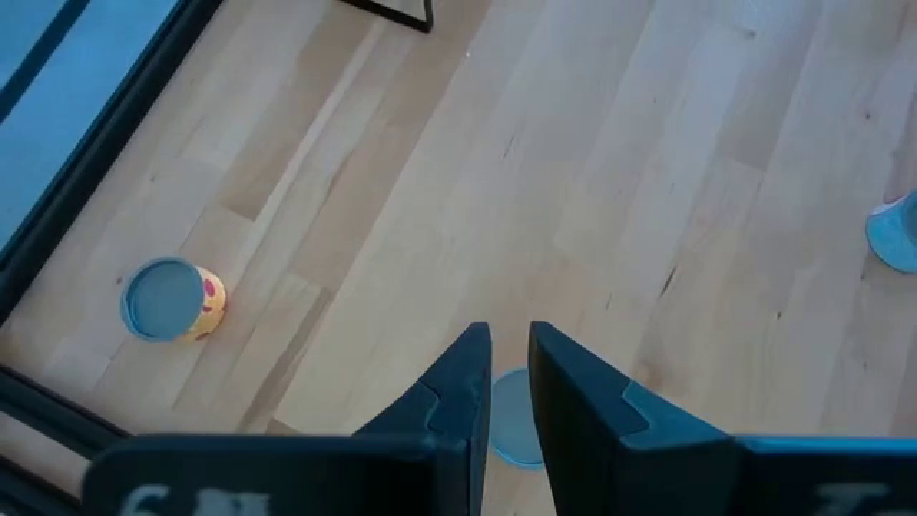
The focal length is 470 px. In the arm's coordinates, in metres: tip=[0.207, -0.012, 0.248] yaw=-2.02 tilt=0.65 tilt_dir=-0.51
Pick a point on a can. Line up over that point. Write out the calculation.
Can: pixel (174, 295)
Where the gripper would land: (460, 387)
Offset right in the picture ≈ -0.220 m
Offset up in the picture ≈ 0.066 m
Picture right, in the arm's axes = (cos(yaw), sin(yaw)) = (cos(-2.02), sin(-2.02)) = (-0.434, -0.901)
Picture up, in the arm's axes = (-sin(yaw), cos(yaw)) = (0.901, -0.434)
Move = offset right * picture right + offset up * picture up = -0.220 * (-0.434, -0.901) + 0.066 * (0.901, -0.434) = (0.155, 0.170) m
Target = tip + move = (0.207, -0.012) + (0.155, 0.170) = (0.362, 0.158) m
Distance to move = sqrt(0.155^2 + 0.170^2) = 0.230 m
Already lined up (within 0.02 m)? 0.230 >= 0.02, so no
